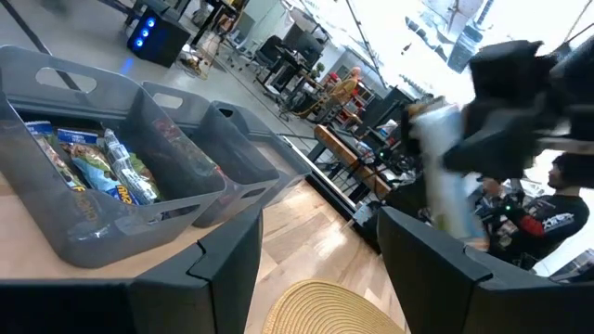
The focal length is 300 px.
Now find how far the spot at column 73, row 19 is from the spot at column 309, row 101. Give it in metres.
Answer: Approx. 2.68 meters.
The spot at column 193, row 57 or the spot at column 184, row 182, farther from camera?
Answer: The spot at column 193, row 57.
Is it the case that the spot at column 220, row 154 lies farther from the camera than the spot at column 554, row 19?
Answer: Nope.
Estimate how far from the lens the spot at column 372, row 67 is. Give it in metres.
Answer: Approx. 4.44 meters.
